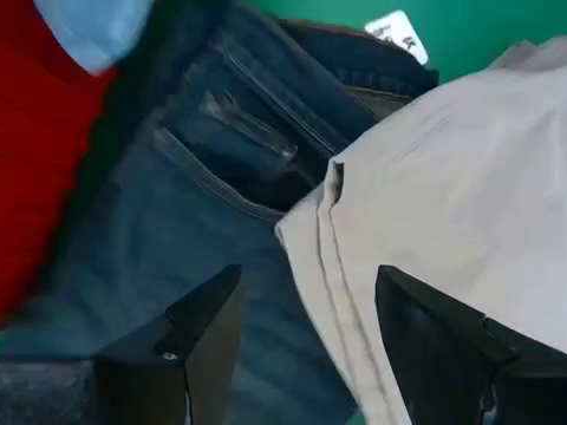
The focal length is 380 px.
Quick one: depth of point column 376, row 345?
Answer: 21.0 centimetres
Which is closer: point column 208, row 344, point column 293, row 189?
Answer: point column 208, row 344
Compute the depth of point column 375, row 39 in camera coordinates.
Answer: 26.4 centimetres
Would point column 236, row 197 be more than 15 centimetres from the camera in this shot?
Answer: yes
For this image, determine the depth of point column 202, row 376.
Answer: 6.7 centimetres
